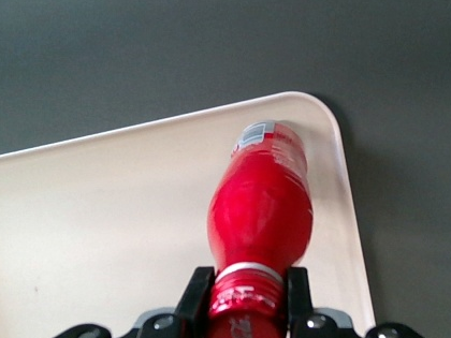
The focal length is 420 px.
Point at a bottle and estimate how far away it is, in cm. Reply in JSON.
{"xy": [260, 211], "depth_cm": 15.7}
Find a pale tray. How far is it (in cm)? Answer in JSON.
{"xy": [84, 211], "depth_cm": 34.6}
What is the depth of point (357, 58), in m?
0.284
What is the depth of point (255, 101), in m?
0.300
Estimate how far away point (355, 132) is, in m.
0.287
